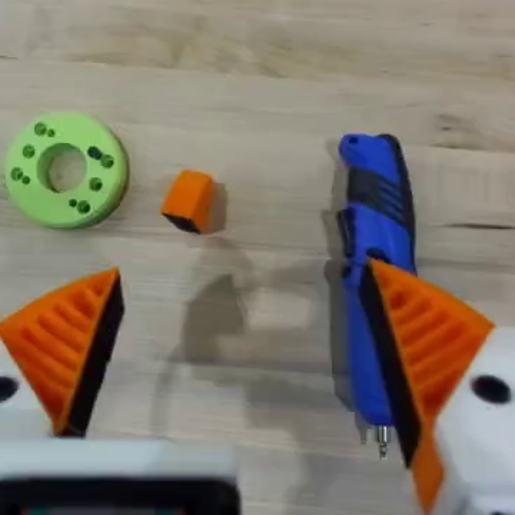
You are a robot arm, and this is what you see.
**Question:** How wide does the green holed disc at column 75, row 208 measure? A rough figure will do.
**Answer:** About 9 centimetres across.

